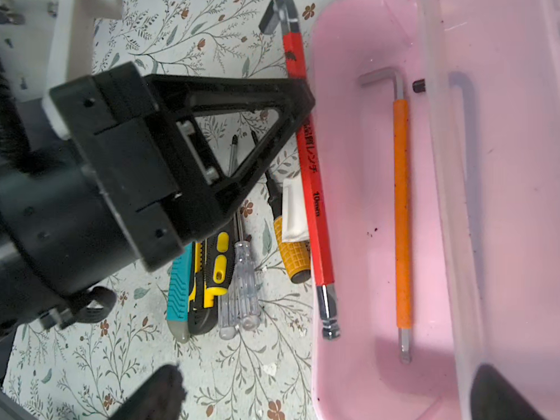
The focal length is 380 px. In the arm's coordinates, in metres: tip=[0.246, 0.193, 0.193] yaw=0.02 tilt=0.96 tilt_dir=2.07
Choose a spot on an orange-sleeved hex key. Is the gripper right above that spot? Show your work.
Orange-sleeved hex key: at (401, 204)
Where the gripper would land: (479, 343)
Error right in the picture ≈ -0.039 m
Error up in the picture ≈ 0.088 m
Picture right, in the arm's axes = (cos(yaw), sin(yaw)) = (cos(0.02), sin(0.02)) = (1.000, 0.020)
Picture up, in the arm's axes = (-sin(yaw), cos(yaw)) = (-0.020, 1.000)
Move = error right · picture right + error up · picture up = -0.039 · (1.000, 0.020) + 0.088 · (-0.020, 1.000) = (-0.041, 0.087) m
New position = tip + move = (0.246, 0.193) + (-0.041, 0.087) = (0.205, 0.280) m
Distance to move = √((-0.041)² + 0.087²) = 0.096 m
Lined up (within 0.02 m)? 0.096 ≥ 0.02, so no
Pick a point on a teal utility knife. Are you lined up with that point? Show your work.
Teal utility knife: at (177, 293)
Where the gripper would land: (479, 343)
Error right in the picture ≈ -0.283 m
Error up in the picture ≈ 0.038 m
Picture right, in the arm's axes = (cos(yaw), sin(yaw)) = (cos(0.02), sin(0.02)) = (1.000, 0.020)
Picture up, in the arm's axes = (-sin(yaw), cos(yaw)) = (-0.020, 1.000)
Move = error right · picture right + error up · picture up = -0.283 · (1.000, 0.020) + 0.038 · (-0.020, 1.000) = (-0.284, 0.032) m
New position = tip + move = (0.246, 0.193) + (-0.284, 0.032) = (-0.038, 0.225) m
Distance to move = √((-0.284)² + 0.032²) = 0.286 m
Lined up (within 0.02 m)? 0.286 ≥ 0.02, so no
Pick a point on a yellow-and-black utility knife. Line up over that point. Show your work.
Yellow-and-black utility knife: at (214, 273)
Where the gripper would land: (479, 343)
Error right in the picture ≈ -0.205 m
Error up in the picture ≈ 0.050 m
Picture right, in the arm's axes = (cos(yaw), sin(yaw)) = (cos(0.02), sin(0.02)) = (1.000, 0.020)
Picture up, in the arm's axes = (-sin(yaw), cos(yaw)) = (-0.020, 1.000)
Move = error right · picture right + error up · picture up = -0.205 · (1.000, 0.020) + 0.050 · (-0.020, 1.000) = (-0.206, 0.046) m
New position = tip + move = (0.246, 0.193) + (-0.206, 0.046) = (0.040, 0.239) m
Distance to move = √((-0.206)² + 0.046²) = 0.211 m
Lined up before the move (within 0.02 m)? 0.211 ≥ 0.02, so no
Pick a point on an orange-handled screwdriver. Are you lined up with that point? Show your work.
Orange-handled screwdriver: at (296, 254)
Where the gripper would land: (479, 343)
Error right in the picture ≈ -0.130 m
Error up in the picture ≈ 0.061 m
Picture right, in the arm's axes = (cos(yaw), sin(yaw)) = (cos(0.02), sin(0.02)) = (1.000, 0.020)
Picture up, in the arm's axes = (-sin(yaw), cos(yaw)) = (-0.020, 1.000)
Move = error right · picture right + error up · picture up = -0.130 · (1.000, 0.020) + 0.061 · (-0.020, 1.000) = (-0.131, 0.058) m
New position = tip + move = (0.246, 0.193) + (-0.131, 0.058) = (0.115, 0.251) m
Distance to move = √((-0.131)² + 0.058²) = 0.143 m
Lined up (within 0.02 m)? 0.143 ≥ 0.02, so no
